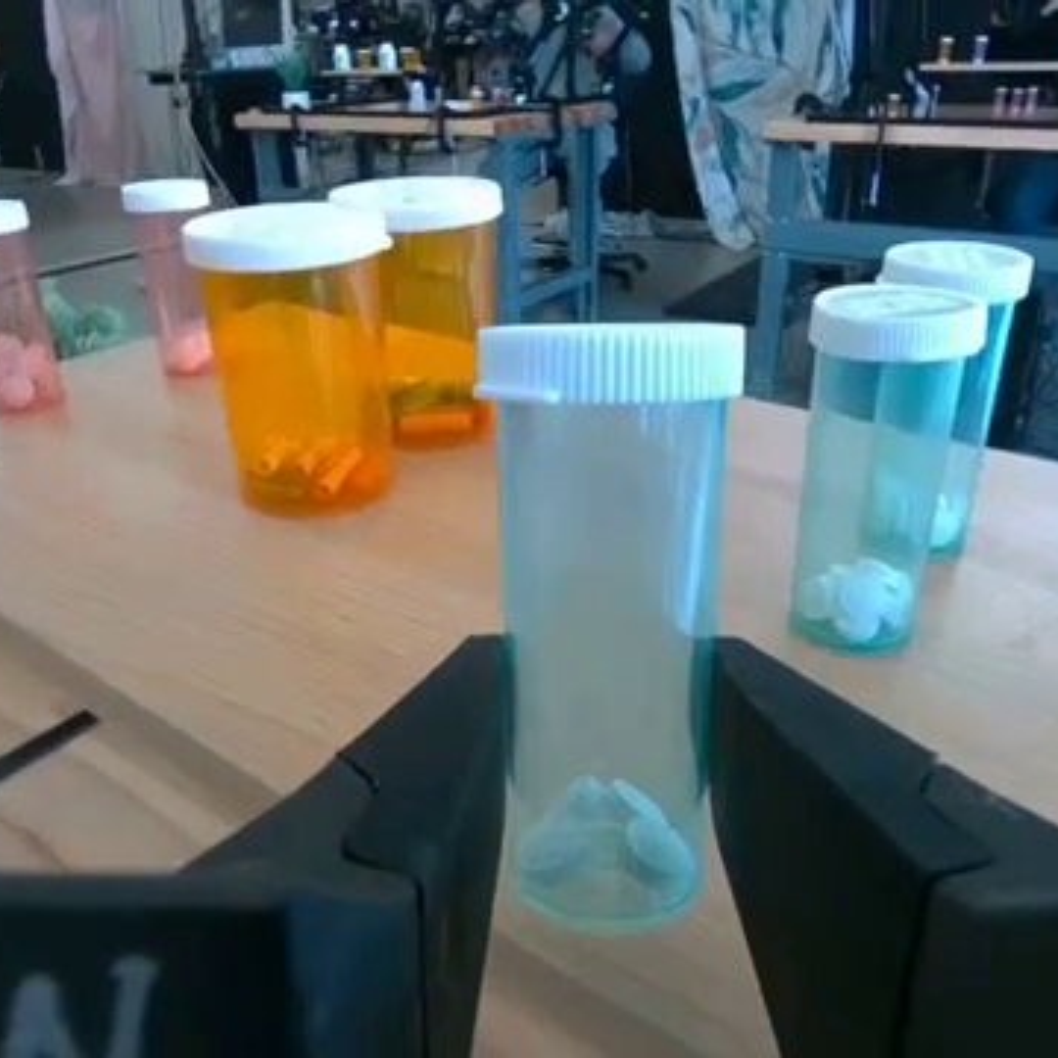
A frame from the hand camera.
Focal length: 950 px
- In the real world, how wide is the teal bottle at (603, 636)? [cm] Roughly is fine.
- Approx. 2 cm.
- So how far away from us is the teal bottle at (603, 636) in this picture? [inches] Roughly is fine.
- Approx. 4 in.
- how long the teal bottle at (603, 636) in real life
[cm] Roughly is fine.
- Approx. 7 cm.
